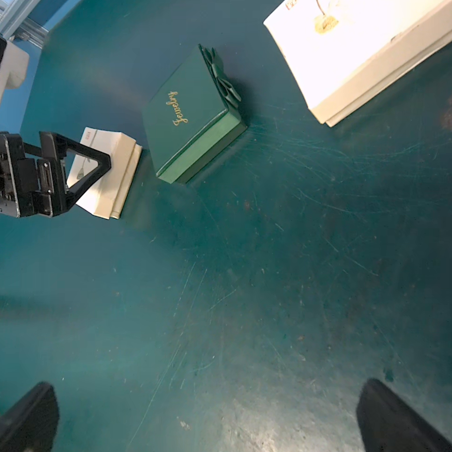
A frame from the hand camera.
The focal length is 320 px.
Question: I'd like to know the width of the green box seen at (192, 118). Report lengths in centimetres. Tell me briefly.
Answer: 8.7 cm wide.

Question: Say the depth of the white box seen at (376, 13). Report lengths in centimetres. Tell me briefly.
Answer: Looks like 17.5 cm.

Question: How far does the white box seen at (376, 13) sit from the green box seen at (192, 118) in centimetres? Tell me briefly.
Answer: Approximately 13.9 cm.

